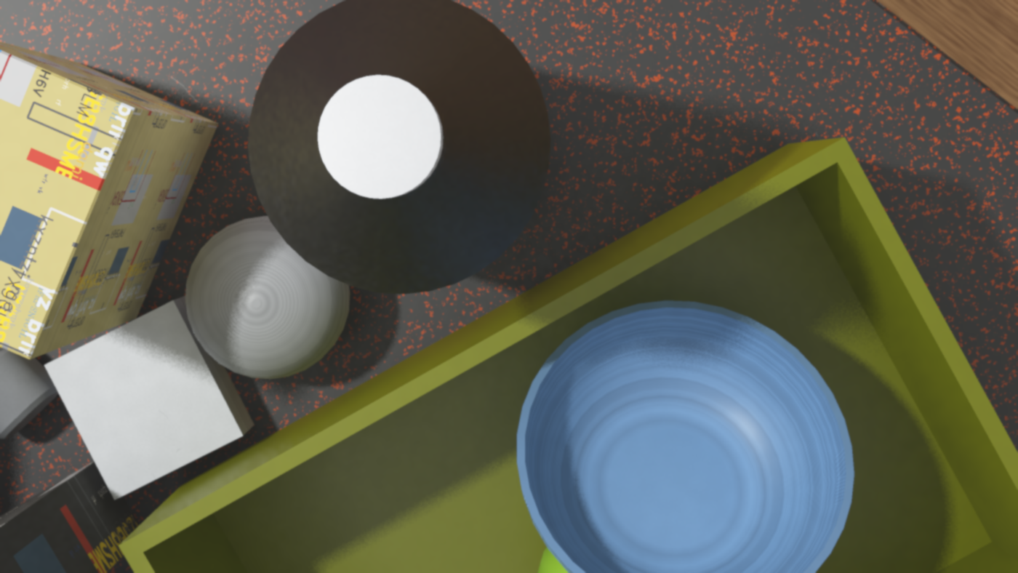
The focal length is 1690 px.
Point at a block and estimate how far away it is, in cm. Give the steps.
Location: (148, 398)
Edge pixels: (80, 432), (217, 363)
Size in the image = √((217 − 80)² + (432 − 363)²) = 153 px
Actual size ≈ 6.3 cm
Distance = focal length × actual size / size in the image = 1690 × 6.3 / 153 = 69.6 cm
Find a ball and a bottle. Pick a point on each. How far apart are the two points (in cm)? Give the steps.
Ball: pixel (262, 302), depth ≈ 66.0 cm
Bottle: pixel (399, 143), depth ≈ 41.3 cm
Offset in the image plane ≈ 8.1 cm
Depth offset = 66.0 − 41.3 = 24.7 cm
Total distance = √(offset in the image plane² + depth offset²) = √(8.1² + 24.7²) = 26.0 cm
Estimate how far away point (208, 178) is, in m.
0.72
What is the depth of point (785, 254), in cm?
72.4
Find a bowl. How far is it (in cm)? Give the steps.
Location: (683, 447)
Edge pixels: (517, 436), (848, 436)
Size in the image = 848 − 517 = 331 px
Actual size ≈ 12.6 cm
Distance = focal length × actual size / size in the image = 1690 × 12.6 / 331 = 64.3 cm
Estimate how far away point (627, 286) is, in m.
0.72
